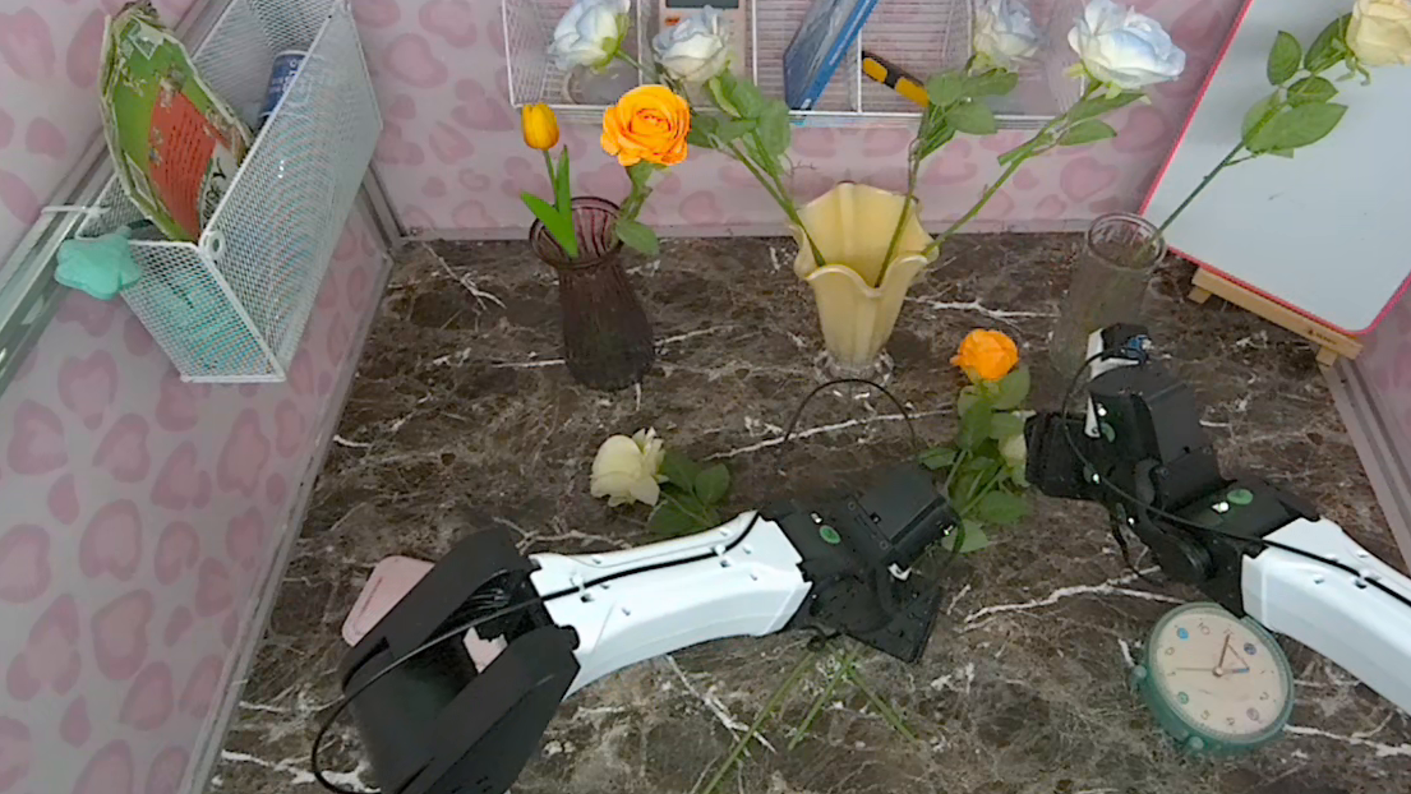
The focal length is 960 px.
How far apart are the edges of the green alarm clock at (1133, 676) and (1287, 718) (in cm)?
13.0
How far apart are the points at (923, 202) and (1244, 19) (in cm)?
39.1
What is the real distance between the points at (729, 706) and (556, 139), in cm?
55.4
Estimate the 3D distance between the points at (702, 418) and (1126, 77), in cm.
57.3
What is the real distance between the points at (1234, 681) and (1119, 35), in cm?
56.4
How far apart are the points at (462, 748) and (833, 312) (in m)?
0.58
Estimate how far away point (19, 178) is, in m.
0.70
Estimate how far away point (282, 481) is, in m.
1.04
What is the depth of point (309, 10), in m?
1.01
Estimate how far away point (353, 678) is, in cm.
48.9
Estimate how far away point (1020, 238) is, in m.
1.22
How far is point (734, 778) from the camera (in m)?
0.82
